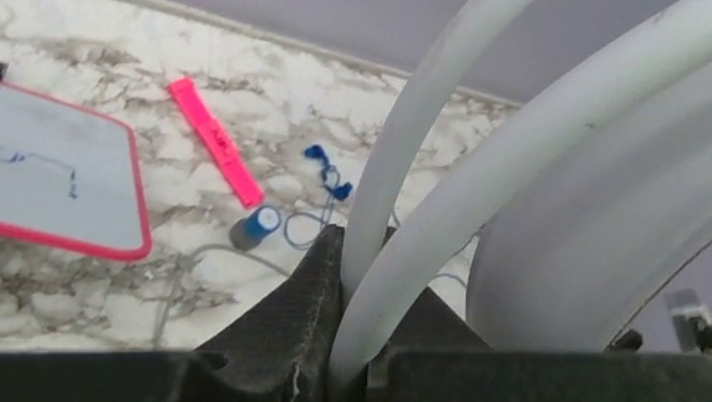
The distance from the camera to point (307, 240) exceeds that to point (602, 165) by 605 mm.
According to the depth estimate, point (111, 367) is 35 mm from the camera.
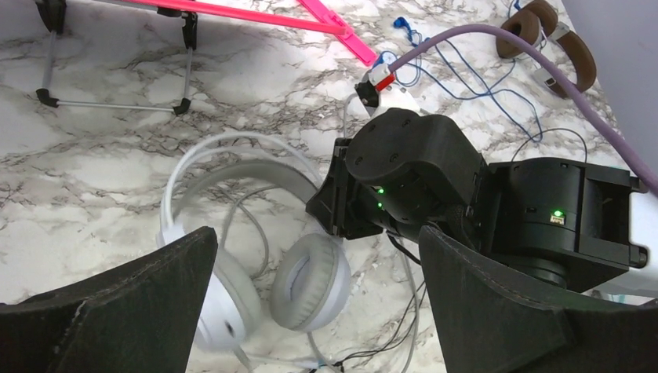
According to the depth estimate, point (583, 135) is 653 mm from the camera.
